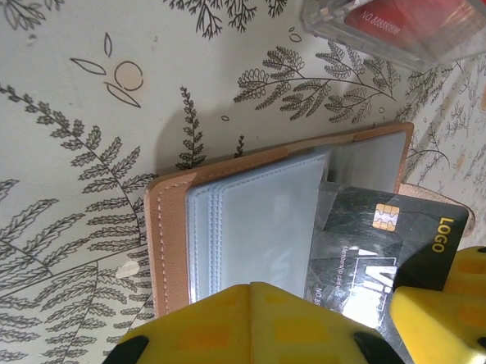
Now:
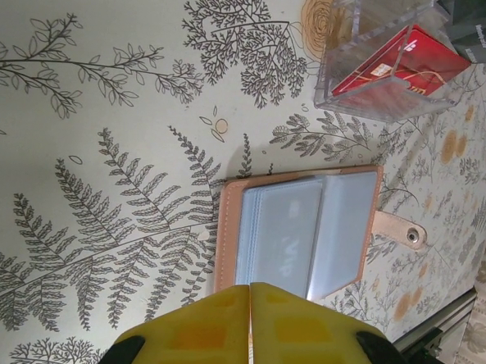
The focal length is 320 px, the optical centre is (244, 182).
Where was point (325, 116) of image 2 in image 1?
[330, 50]
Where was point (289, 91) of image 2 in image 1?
[265, 3]
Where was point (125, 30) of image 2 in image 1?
out of view
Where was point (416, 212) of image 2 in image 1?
[446, 176]
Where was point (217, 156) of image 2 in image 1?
[130, 134]
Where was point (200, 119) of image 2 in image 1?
[74, 63]
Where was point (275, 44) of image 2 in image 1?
out of view
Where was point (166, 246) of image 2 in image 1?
[52, 302]
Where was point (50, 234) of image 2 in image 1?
out of view
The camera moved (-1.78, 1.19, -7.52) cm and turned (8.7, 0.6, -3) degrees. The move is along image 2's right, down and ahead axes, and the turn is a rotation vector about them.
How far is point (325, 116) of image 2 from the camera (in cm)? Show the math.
In image 1: (330, 50)
Lens distortion: small
Without the rotation = (330, 50) rotated by (-8.7, -0.6, 3) degrees = (328, 108)
Parallax in y = 108 - 116 = -8 px, too small to triangulate
Depth ≈ 20.8 cm
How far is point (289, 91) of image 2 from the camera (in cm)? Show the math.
In image 1: (265, 3)
Lens distortion: small
Without the rotation = (265, 3) rotated by (-8.7, -0.6, 3) degrees = (268, 63)
Parallax in y = 63 - 91 = -28 px
Pixels from centre = 63 - 182 = -119 px
Depth = (focal length * move down - pixels from centre * move ahead) / parallax = (320 * 1.19 - (-119) * (-7.52)) / (-28) = (380.8 - 894.88) / (-28) = -514.08 / (-28) = 18.4 cm
